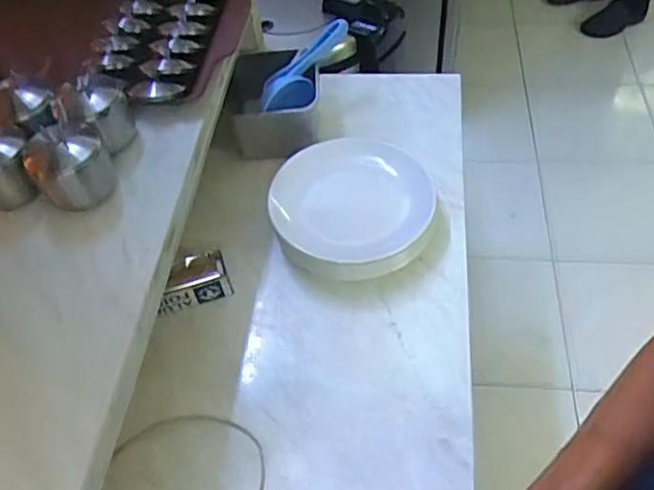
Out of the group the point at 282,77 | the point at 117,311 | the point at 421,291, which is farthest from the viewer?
the point at 282,77

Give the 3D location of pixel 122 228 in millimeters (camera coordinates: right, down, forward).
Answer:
(-223, -18, 656)

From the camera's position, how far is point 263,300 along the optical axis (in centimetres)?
83.7

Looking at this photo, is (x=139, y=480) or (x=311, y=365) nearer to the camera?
(x=139, y=480)

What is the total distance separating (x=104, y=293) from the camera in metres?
0.60

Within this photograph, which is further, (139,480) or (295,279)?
(295,279)

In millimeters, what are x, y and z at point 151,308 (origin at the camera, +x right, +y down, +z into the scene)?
(-179, 65, 612)

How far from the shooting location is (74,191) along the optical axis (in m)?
0.66

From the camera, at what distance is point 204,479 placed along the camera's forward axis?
2.275 ft

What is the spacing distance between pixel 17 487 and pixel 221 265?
396 mm

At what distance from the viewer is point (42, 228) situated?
649mm

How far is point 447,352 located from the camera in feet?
2.55

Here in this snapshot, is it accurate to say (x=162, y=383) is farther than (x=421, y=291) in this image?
No

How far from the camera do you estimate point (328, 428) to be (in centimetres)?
72.5

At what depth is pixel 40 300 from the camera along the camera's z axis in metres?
0.59

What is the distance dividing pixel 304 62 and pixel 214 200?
10.72 inches

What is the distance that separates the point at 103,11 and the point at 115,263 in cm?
54.0

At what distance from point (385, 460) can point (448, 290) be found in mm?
247

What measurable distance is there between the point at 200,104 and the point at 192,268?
22.5cm

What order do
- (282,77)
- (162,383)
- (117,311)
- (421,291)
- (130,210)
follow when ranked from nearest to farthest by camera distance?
1. (117,311)
2. (130,210)
3. (162,383)
4. (421,291)
5. (282,77)

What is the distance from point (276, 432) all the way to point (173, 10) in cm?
58.3

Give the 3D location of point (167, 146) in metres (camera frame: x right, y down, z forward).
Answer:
(-0.193, -0.119, 0.727)

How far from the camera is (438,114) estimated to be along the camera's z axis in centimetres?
116.6
